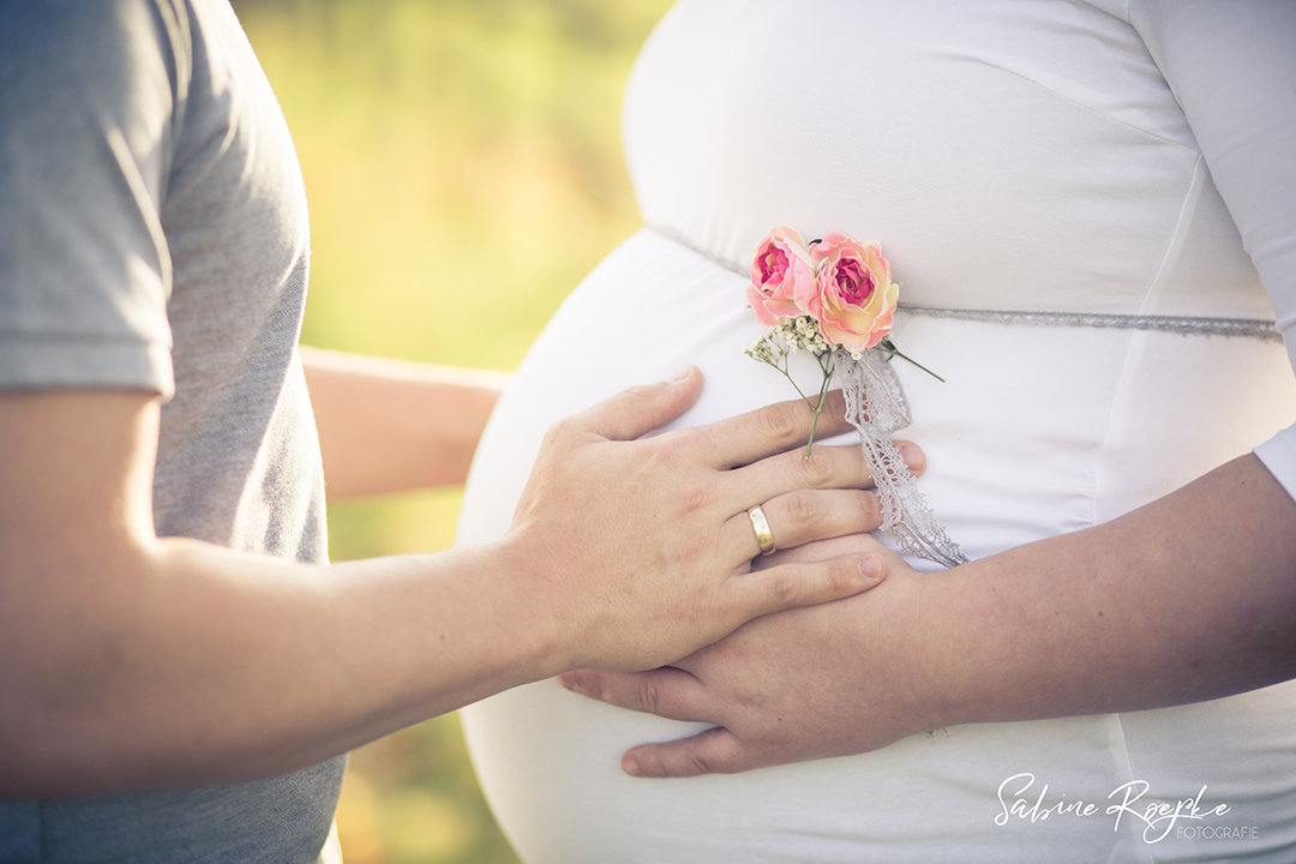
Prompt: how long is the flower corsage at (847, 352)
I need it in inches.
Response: 6.5

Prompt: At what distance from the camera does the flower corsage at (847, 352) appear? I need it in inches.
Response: 17.1

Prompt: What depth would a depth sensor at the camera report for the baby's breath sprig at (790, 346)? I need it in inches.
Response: 16.8

